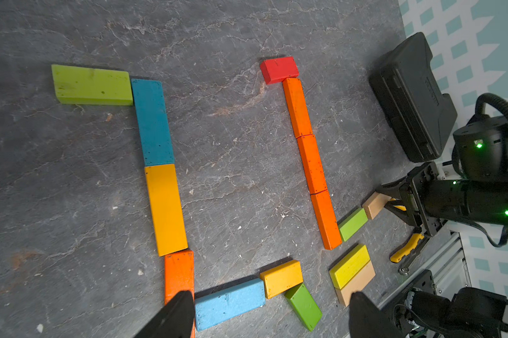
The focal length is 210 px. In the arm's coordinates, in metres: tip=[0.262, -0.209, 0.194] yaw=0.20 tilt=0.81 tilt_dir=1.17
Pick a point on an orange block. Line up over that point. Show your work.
Orange block: pixel (177, 261)
Spot straight below the gripper: (193, 255)
Gap right in the picture ≈ -0.015 m
Gap up in the picture ≈ -0.005 m
Picture right, in the arm's axes = (cos(yaw), sin(yaw)) = (cos(0.20), sin(0.20)) = (0.980, 0.199)
Picture up, in the arm's axes = (-sin(yaw), cos(yaw)) = (-0.199, 0.980)
Move = gap right * picture right + gap up * picture up = -0.015 * (0.980, 0.199) + (-0.005) * (-0.199, 0.980) = (-0.014, -0.008) m
New position = tip + move = (0.262, -0.209) + (-0.014, -0.008) = (0.248, -0.217) m
Length of the move = sqrt((-0.014)^2 + (-0.008)^2) = 0.016 m
Already lined up (within 0.02 m)? 0.016 < 0.02, so yes
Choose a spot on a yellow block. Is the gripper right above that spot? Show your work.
Yellow block: pixel (164, 199)
Spot straight below the gripper: (193, 255)
Gap right in the picture ≈ -0.032 m
Gap up in the picture ≈ 0.057 m
Picture right, in the arm's axes = (cos(yaw), sin(yaw)) = (cos(0.20), sin(0.20)) = (0.980, 0.199)
Picture up, in the arm's axes = (-sin(yaw), cos(yaw)) = (-0.199, 0.980)
Move = gap right * picture right + gap up * picture up = -0.032 * (0.980, 0.199) + 0.057 * (-0.199, 0.980) = (-0.043, 0.049) m
New position = tip + move = (0.262, -0.209) + (-0.043, 0.049) = (0.219, -0.160) m
Length of the move = sqrt((-0.043)^2 + 0.049^2) = 0.065 m
Lined up (within 0.02 m)? 0.065 >= 0.02, so no
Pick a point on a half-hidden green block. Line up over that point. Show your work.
Half-hidden green block: pixel (82, 84)
Spot straight below the gripper: (193, 255)
Gap right in the picture ≈ -0.112 m
Gap up in the picture ≈ 0.156 m
Picture right, in the arm's axes = (cos(yaw), sin(yaw)) = (cos(0.20), sin(0.20)) = (0.980, 0.199)
Picture up, in the arm's axes = (-sin(yaw), cos(yaw)) = (-0.199, 0.980)
Move = gap right * picture right + gap up * picture up = -0.112 * (0.980, 0.199) + 0.156 * (-0.199, 0.980) = (-0.141, 0.131) m
New position = tip + move = (0.262, -0.209) + (-0.141, 0.131) = (0.121, -0.078) m
Length of the move = sqrt((-0.141)^2 + 0.131^2) = 0.192 m
Already lined up (within 0.02 m)? 0.192 >= 0.02, so no
